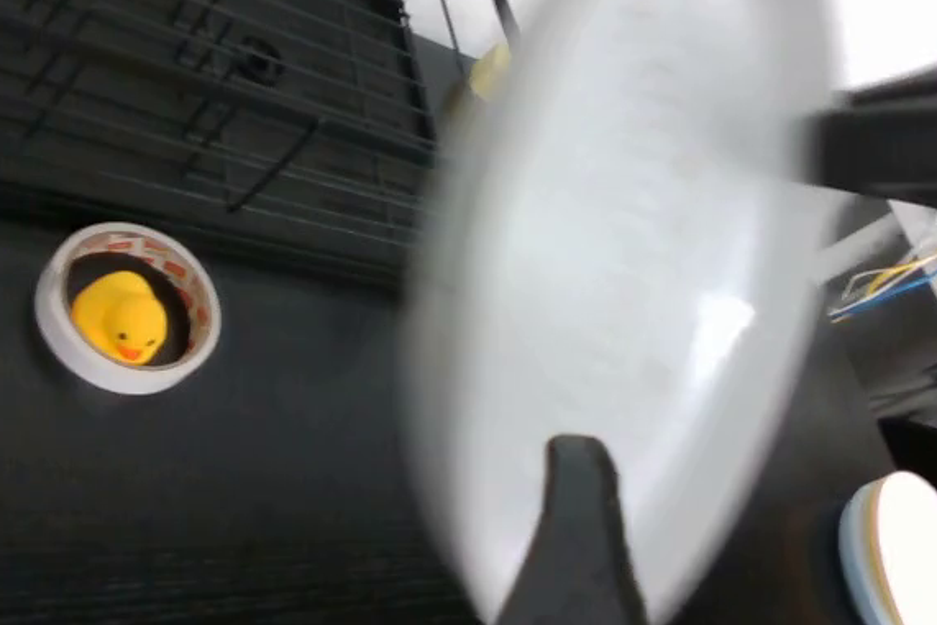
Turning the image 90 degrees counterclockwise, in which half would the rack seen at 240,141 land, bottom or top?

bottom

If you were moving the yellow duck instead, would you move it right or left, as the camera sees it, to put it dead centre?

right

